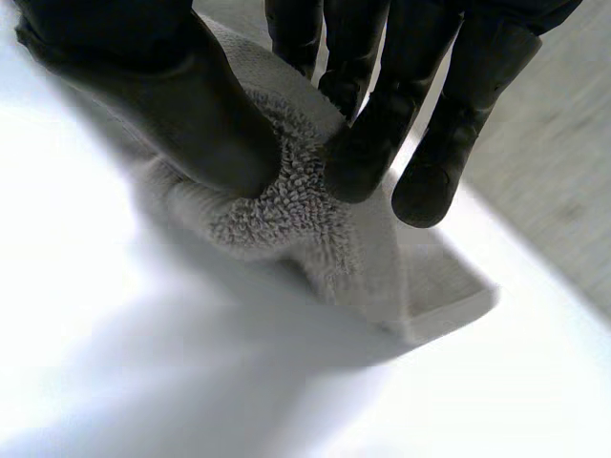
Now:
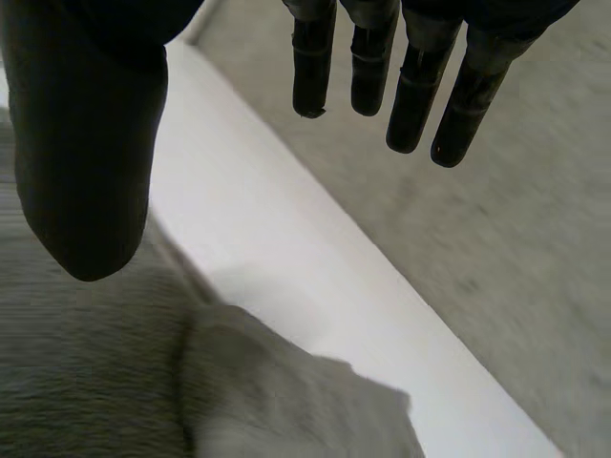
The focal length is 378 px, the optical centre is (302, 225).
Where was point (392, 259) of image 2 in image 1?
[476, 190]
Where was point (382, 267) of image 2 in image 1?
[462, 195]
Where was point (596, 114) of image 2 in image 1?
out of view
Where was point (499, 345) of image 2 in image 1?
[607, 279]
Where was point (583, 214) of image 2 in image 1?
out of view
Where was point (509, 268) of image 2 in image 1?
out of view
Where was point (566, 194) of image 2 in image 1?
out of view
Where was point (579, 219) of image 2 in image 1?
out of view
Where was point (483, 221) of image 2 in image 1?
[585, 137]
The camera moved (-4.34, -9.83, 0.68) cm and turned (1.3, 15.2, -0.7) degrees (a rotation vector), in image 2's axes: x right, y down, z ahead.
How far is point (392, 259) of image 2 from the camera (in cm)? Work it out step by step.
In image 1: (476, 190)
Lens distortion: small
Corrected for the turn = (476, 190) rotated by (-1.3, -15.2, 0.7) degrees = (366, 202)
Shift in y = 202 - 259 = -57 px
Pixels from centre = 202 - 225 = -23 px
Depth = (focal length · move down - pixels from centre · move ahead) / shift = (378 · (-9.83) - (-23) · 0.68) / (-57) = (-3715.74 - (-15.64)) / (-57) = -3700.1 / (-57) = 64.9 cm
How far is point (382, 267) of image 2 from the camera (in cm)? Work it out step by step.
In image 1: (462, 195)
Lens distortion: small
Corrected for the turn = (462, 195) rotated by (-1.3, -15.2, 0.7) degrees = (354, 207)
Shift in y = 207 - 267 = -60 px
Pixels from centre = 207 - 225 = -18 px
Depth = (focal length · move down - pixels from centre · move ahead) / shift = (378 · (-9.83) - (-18) · 0.68) / (-60) = (-3715.74 - (-12.24)) / (-60) = -3703.5 / (-60) = 61.7 cm
